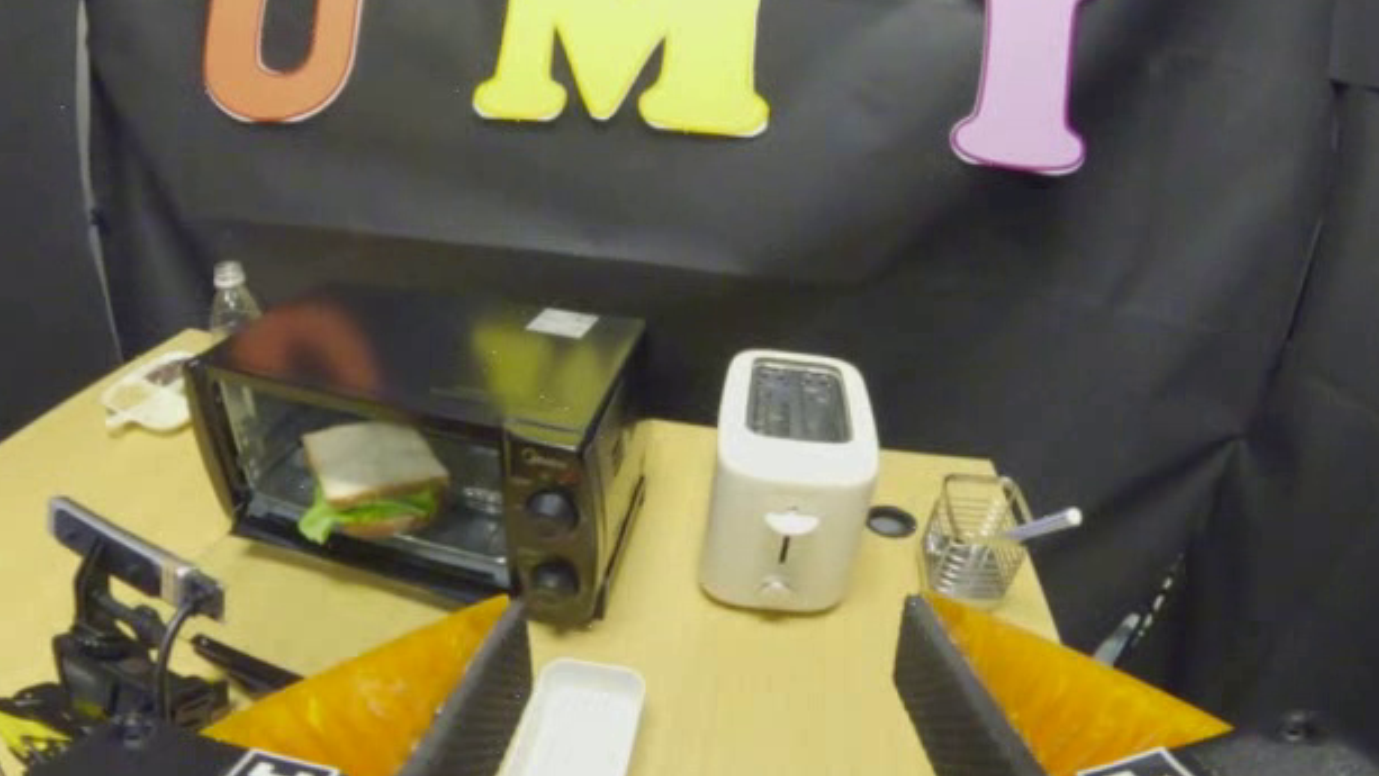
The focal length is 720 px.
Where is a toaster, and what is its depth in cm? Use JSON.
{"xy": [797, 464], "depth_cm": 48.7}
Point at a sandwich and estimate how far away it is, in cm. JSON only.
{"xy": [376, 468], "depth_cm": 54.0}
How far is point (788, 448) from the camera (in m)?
0.497
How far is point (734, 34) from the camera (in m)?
0.722
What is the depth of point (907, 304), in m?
0.787
